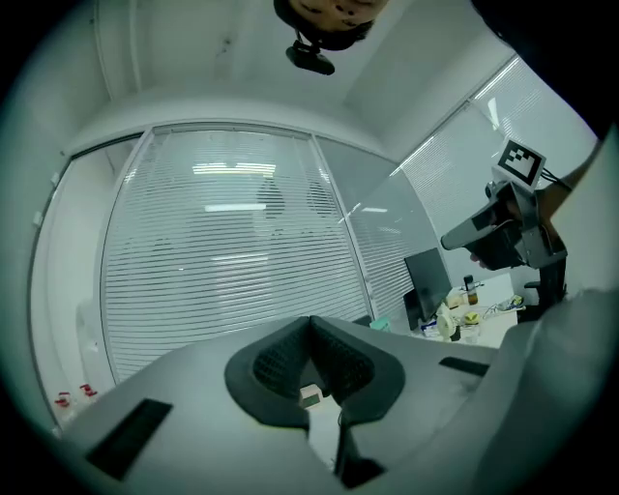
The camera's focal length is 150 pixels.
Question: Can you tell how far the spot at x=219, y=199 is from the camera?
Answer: 66.6 cm

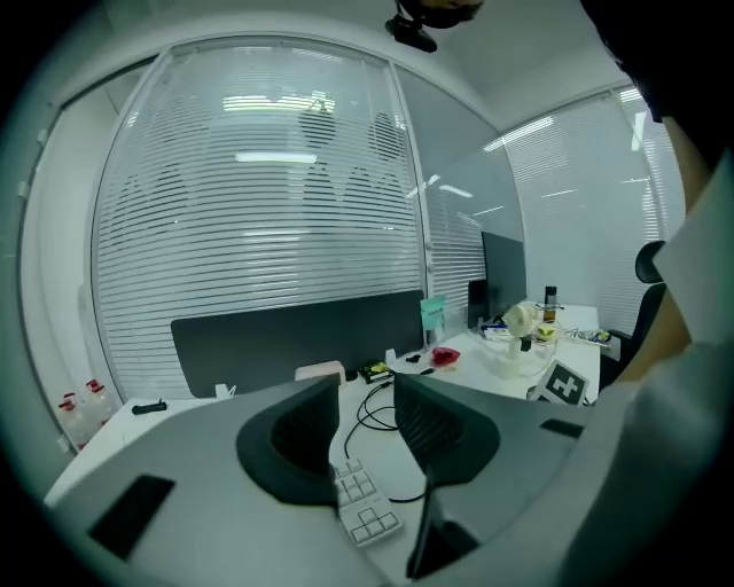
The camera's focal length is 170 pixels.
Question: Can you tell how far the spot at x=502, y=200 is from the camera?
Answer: 109.0 cm

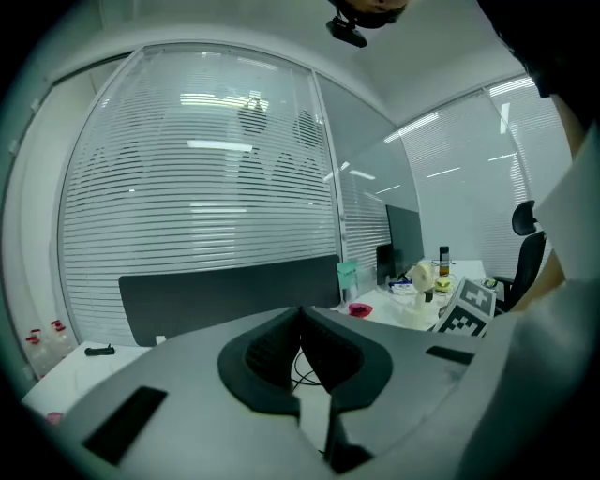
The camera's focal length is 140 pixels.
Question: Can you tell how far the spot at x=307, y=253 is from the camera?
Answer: 62.7 cm

